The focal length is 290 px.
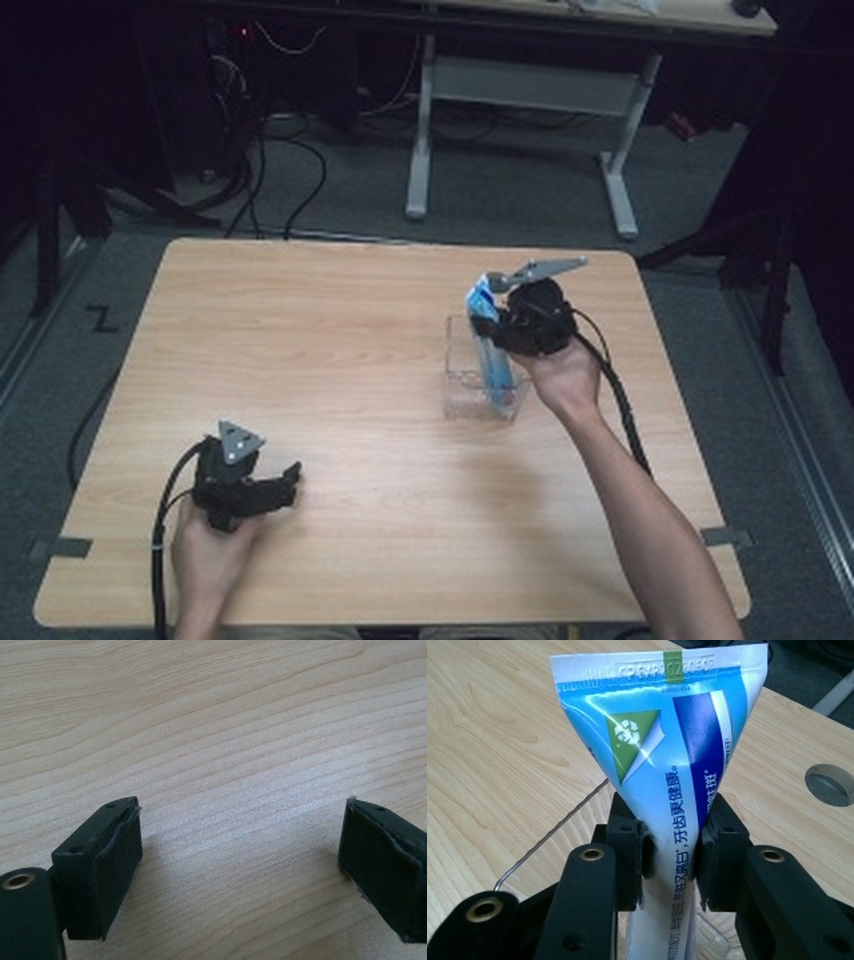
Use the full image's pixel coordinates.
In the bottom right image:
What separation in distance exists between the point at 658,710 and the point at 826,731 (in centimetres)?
30.9

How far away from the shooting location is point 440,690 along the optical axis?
0.35 m

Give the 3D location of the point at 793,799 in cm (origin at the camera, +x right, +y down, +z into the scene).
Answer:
(14.1, -0.1, 26.7)

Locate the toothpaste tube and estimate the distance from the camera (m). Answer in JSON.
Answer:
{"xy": [673, 774], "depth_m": 0.080}

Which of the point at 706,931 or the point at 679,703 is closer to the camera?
the point at 679,703

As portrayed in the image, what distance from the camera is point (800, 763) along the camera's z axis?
0.947ft

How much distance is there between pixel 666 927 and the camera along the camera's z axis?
0.09 m

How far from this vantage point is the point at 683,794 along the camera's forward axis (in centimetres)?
8.1

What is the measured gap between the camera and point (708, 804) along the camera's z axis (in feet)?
0.28

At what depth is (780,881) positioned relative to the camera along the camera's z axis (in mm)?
63

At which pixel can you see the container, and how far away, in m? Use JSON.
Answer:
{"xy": [572, 836], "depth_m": 0.143}

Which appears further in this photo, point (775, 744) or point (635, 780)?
point (775, 744)

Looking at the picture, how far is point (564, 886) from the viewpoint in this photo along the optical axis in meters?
0.06

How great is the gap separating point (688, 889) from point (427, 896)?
9.03 inches

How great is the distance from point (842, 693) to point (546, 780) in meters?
1.45

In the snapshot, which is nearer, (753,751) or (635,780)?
(635,780)

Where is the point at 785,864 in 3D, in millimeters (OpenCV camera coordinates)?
(35, 15, 69)

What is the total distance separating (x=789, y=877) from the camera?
0.210 ft

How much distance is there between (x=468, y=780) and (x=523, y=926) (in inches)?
10.41
